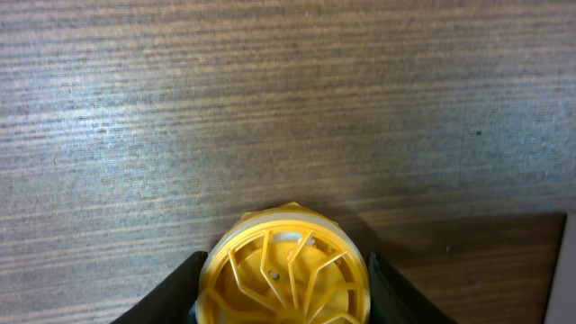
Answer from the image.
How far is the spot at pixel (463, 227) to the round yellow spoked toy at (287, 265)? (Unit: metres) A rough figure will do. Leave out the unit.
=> 0.07
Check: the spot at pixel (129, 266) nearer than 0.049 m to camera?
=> No.
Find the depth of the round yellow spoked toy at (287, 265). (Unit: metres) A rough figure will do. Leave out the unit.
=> 0.08
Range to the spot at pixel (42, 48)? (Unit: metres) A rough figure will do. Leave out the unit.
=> 0.09
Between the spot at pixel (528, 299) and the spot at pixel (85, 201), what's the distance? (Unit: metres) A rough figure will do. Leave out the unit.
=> 0.17
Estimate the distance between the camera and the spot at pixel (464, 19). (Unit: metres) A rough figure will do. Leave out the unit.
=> 0.10
